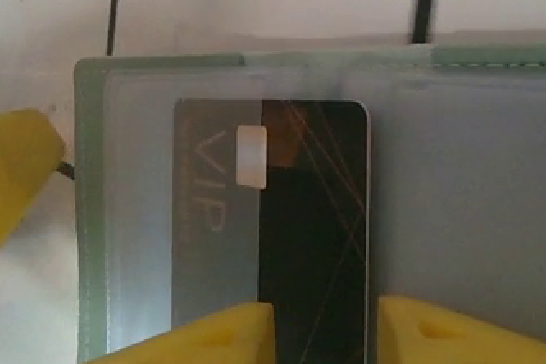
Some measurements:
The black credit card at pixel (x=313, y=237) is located 2cm from the end effector's fingertips.
